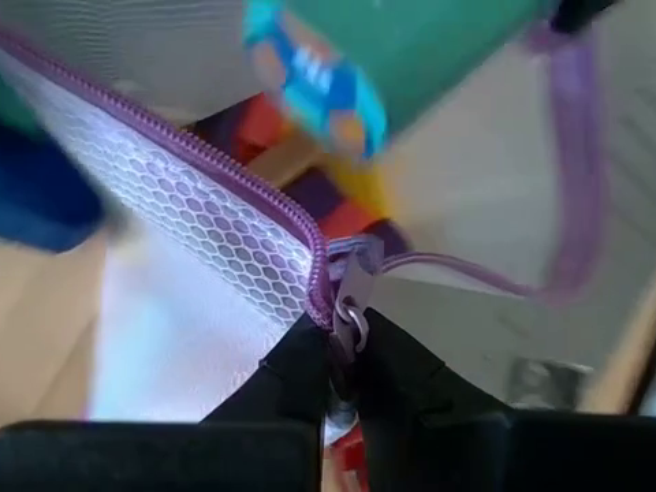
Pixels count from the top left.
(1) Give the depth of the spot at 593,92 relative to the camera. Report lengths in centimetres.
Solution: 36.7
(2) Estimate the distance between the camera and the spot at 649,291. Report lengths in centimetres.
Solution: 36.8
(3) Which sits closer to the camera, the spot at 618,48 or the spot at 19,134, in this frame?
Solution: spot at 19,134
